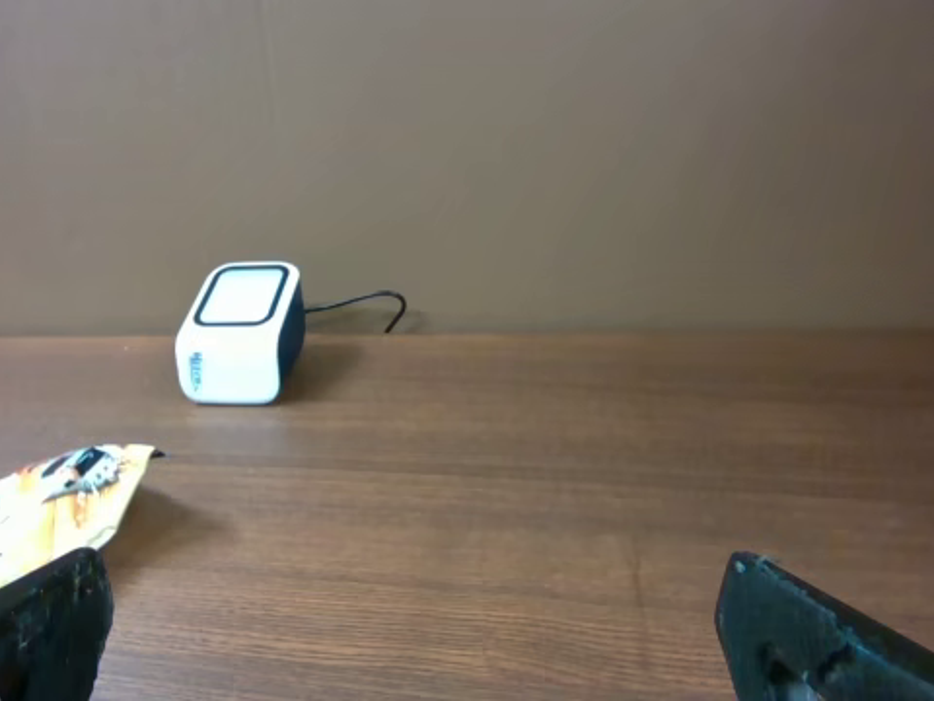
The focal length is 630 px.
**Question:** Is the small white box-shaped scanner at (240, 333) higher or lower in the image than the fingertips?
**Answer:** higher

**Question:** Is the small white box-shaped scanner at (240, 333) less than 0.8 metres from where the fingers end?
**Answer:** yep

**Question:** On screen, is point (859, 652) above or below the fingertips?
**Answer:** below

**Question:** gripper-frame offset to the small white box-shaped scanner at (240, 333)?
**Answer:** left 0.144 metres, then down 0.131 metres, then forward 0.399 metres

